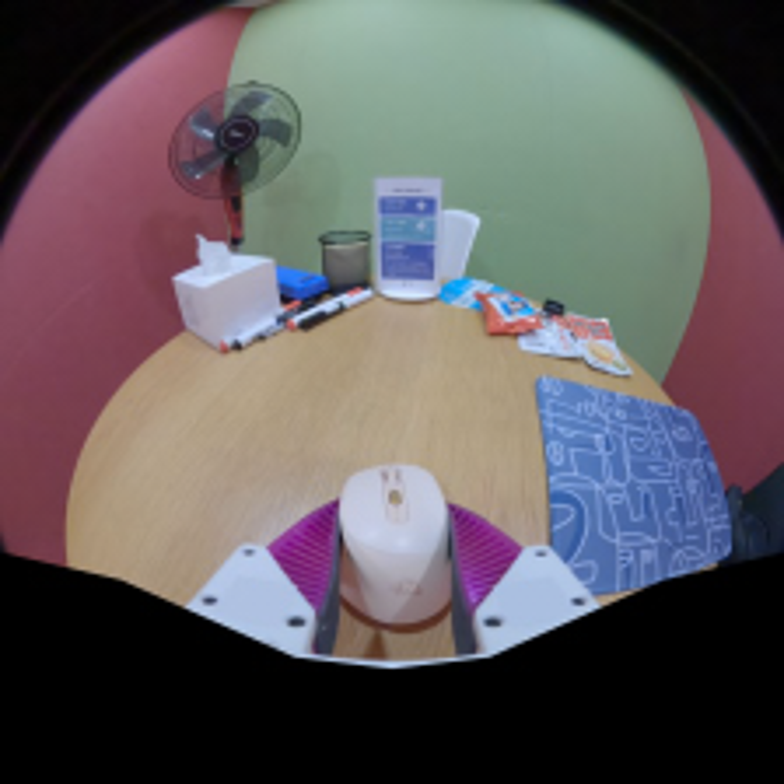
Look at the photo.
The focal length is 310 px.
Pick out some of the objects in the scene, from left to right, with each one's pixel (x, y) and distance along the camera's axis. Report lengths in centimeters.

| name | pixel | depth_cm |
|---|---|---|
| white tissue box | [215, 306] | 33.1 |
| marker pen | [267, 327] | 38.4 |
| blue box | [299, 285] | 43.8 |
| marker pen | [320, 313] | 41.1 |
| black mesh pen holder | [344, 253] | 45.0 |
| white sign stand | [407, 211] | 40.2 |
| orange snack packet | [505, 313] | 40.6 |
| black binder clip | [554, 309] | 46.6 |

